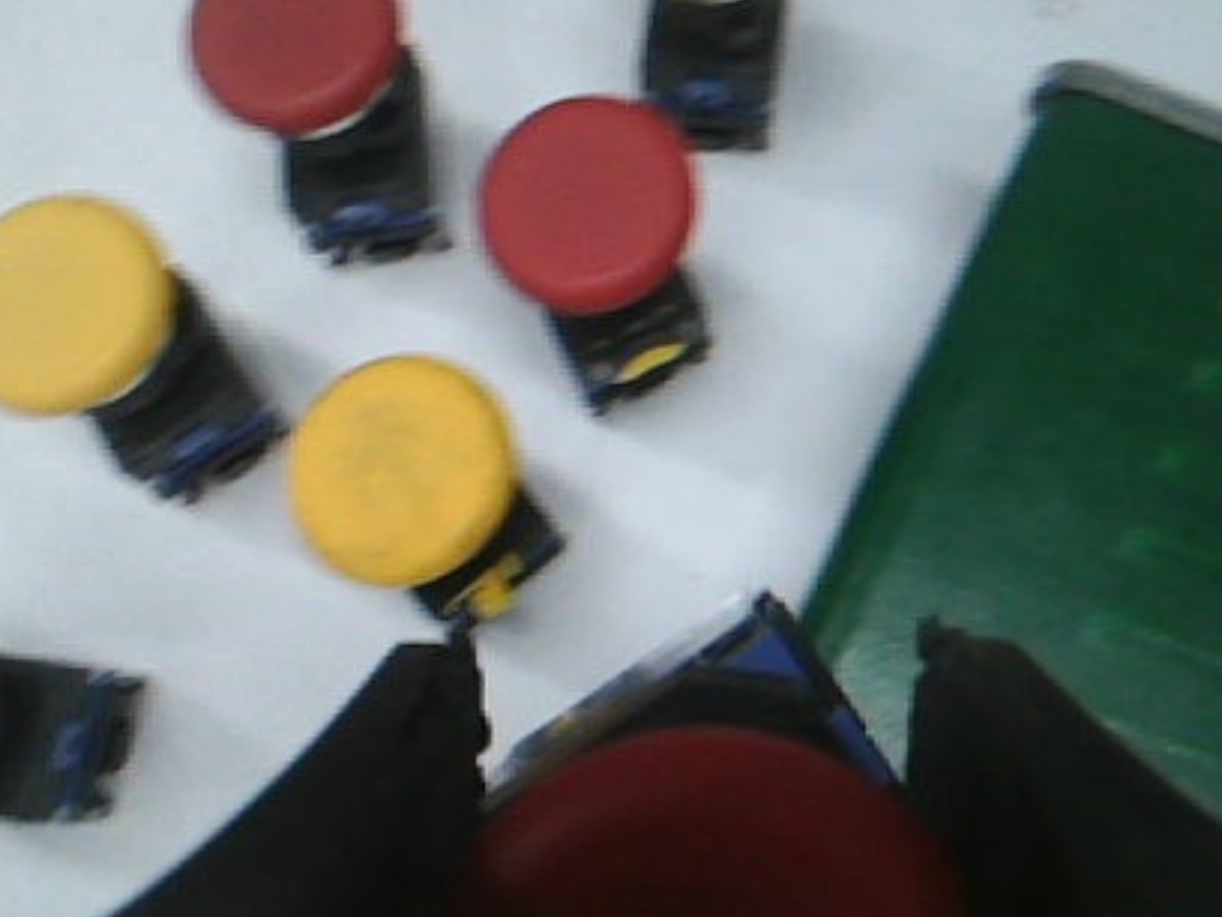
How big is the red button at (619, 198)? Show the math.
Actual size ≈ 3.7 cm
Edge pixels: (482, 226), (694, 184)
Apparent size = √((694 − 482)² + (226 − 184)²) = 216 px
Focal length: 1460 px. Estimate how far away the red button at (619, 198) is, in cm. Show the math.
Distance = focal length × actual size / apparent size = 1460 × 3.7 / 216 = 25.0 cm
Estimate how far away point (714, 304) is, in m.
0.323
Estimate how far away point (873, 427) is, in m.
0.314
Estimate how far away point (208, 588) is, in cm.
31.3
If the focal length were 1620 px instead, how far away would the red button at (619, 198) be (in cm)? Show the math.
Distance = focal length × actual size / apparent size = 1620 × 3.7 / 216 = 27.8 cm
